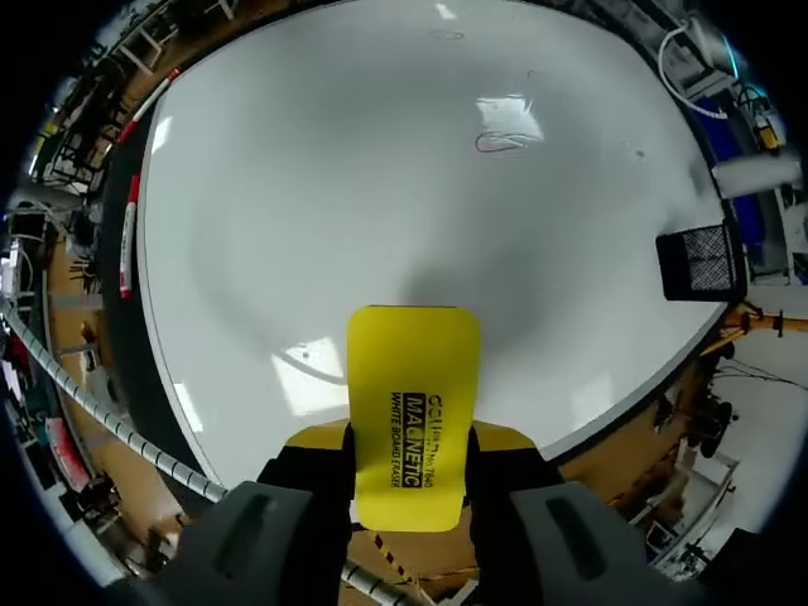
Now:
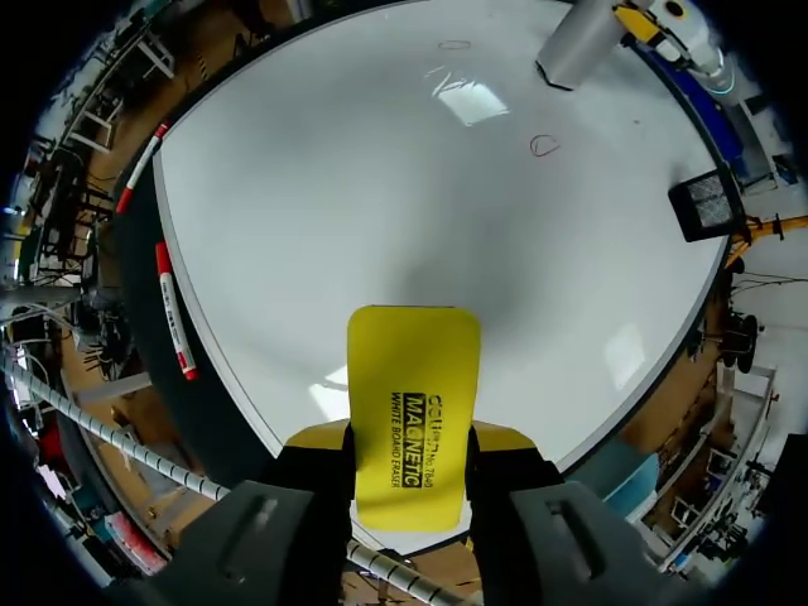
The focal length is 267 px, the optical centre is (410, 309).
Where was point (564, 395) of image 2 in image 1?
hidden
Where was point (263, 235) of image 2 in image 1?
[200, 186]
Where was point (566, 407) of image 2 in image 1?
hidden
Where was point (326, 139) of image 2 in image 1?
[276, 109]
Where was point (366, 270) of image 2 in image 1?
[258, 233]
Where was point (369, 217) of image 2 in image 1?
[277, 185]
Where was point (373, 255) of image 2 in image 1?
[267, 220]
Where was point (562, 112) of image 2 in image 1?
[538, 116]
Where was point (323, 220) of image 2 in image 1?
[243, 181]
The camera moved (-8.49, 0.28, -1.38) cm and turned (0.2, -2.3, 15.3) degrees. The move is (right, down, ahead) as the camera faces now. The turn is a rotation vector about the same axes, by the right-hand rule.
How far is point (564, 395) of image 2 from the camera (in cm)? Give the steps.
In image 1: hidden, so can't triangulate
Estimated depth: about 19.2 cm
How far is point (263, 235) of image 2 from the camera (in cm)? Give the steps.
In image 1: (200, 186)
Lens distortion: too large to triangulate
Estimated depth: about 18.5 cm
